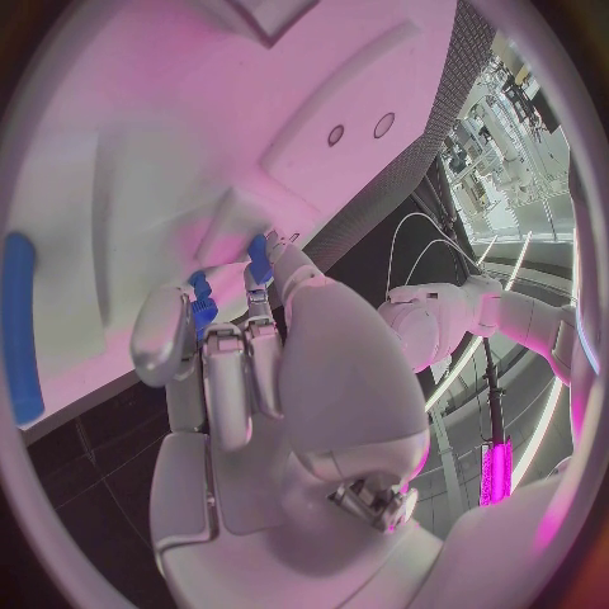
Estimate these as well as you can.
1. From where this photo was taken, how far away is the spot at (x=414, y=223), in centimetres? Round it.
The spot at (x=414, y=223) sits about 56 centimetres away.
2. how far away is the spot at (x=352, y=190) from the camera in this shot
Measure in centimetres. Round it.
It's 17 centimetres away.
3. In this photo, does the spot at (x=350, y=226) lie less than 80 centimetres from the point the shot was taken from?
Yes.
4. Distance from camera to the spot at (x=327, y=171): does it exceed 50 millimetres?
Yes.
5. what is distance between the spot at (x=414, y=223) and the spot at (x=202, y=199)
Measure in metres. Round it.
Just about 0.73 metres.
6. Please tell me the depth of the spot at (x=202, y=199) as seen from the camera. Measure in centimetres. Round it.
Looks like 7 centimetres.
